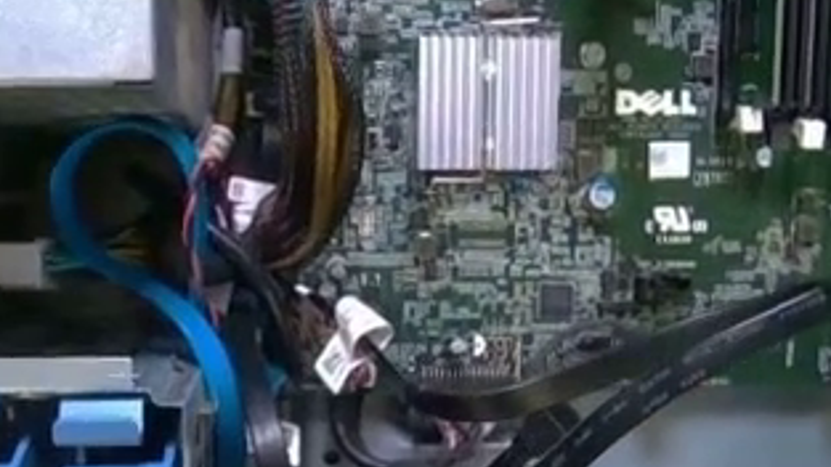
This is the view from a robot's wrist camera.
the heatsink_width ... 0.043 m
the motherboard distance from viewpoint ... 0.337 m
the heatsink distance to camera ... 0.320 m
